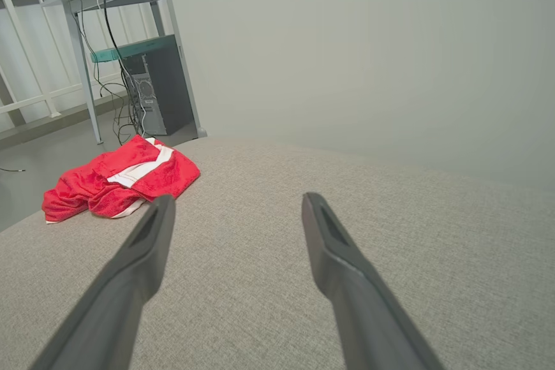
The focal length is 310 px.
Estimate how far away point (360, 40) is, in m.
0.614
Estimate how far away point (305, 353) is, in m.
0.192
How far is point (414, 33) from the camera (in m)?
0.549
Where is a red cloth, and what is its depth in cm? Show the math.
Location: (145, 171)
Endpoints: (42, 207), (184, 156)
Span in pixels = √((184 − 42)² + (207 − 156)²) = 151 px
Real span ≈ 20.3 cm
Distance from the camera = focal length × real span ÷ span in pixels = 310 × 20.3 ÷ 151 = 41.7 cm
